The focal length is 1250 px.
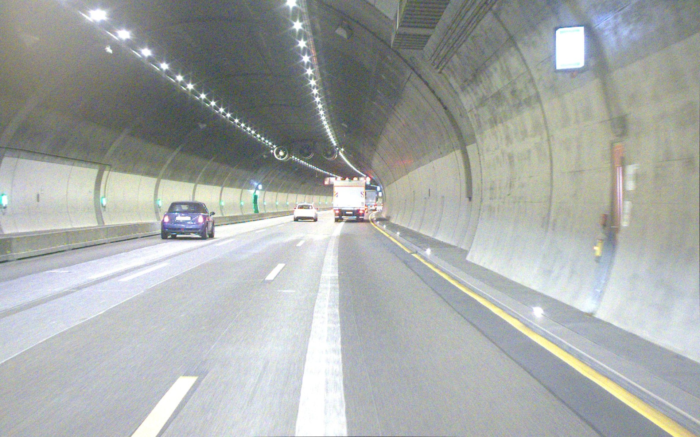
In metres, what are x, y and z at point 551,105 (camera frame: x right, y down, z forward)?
(3.27, -1.74, 20.11)

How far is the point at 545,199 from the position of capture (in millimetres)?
21535

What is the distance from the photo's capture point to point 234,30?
163 ft

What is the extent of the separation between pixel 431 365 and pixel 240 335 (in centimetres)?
312

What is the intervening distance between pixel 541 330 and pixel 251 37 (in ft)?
126

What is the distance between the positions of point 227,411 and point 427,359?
347 centimetres

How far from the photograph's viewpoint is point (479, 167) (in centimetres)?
3638

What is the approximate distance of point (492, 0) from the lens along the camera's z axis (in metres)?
20.0

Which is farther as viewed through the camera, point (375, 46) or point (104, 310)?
point (375, 46)

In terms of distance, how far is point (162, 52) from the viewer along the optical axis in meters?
50.7

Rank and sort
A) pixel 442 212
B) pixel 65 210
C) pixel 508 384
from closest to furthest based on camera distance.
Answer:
pixel 508 384
pixel 442 212
pixel 65 210

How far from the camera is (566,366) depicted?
11411 mm

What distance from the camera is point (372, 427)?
27.8 ft

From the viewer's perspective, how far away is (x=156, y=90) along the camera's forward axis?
6016 centimetres

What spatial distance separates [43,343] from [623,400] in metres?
6.36

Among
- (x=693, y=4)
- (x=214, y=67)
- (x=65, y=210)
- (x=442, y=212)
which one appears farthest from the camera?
(x=214, y=67)

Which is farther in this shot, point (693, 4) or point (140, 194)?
point (140, 194)

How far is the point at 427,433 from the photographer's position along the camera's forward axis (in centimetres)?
822

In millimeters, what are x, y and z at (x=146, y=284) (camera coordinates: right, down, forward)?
(-3472, 1216, 21557)

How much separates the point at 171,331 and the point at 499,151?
14.8 metres

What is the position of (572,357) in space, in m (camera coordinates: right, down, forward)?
(2.19, 1.39, 12.17)

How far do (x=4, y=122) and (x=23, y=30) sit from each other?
7.38 m

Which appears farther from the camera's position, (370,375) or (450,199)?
(450,199)
